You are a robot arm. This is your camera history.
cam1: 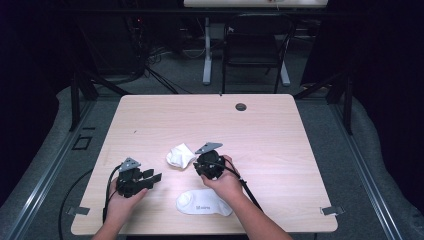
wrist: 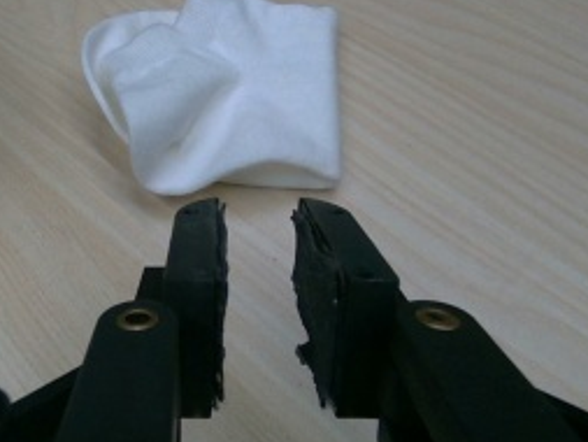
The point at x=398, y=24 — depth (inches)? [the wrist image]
8.8
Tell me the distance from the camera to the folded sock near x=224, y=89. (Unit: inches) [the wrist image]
6.8
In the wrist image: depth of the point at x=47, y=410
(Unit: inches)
2.4
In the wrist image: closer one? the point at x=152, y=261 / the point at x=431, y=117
point at x=152, y=261
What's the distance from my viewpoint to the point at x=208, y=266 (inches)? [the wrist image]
3.1
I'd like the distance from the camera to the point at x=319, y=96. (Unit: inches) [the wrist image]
7.1
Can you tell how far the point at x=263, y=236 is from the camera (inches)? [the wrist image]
6.7
